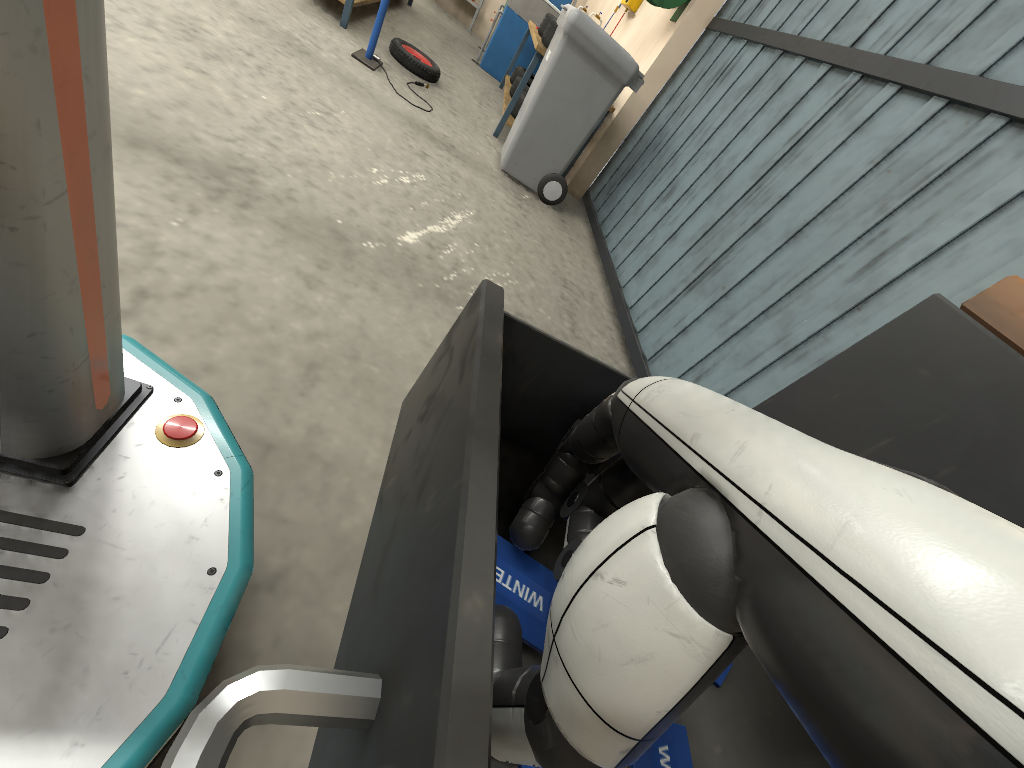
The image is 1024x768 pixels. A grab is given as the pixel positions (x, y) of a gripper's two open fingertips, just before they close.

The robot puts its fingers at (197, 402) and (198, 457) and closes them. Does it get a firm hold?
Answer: No

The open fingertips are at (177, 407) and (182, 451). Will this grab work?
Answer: Yes

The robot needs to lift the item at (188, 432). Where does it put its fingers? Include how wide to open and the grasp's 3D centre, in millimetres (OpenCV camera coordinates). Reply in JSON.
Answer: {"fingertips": [[179, 458], [183, 401]], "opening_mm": 82, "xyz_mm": [-406, 56, 504]}

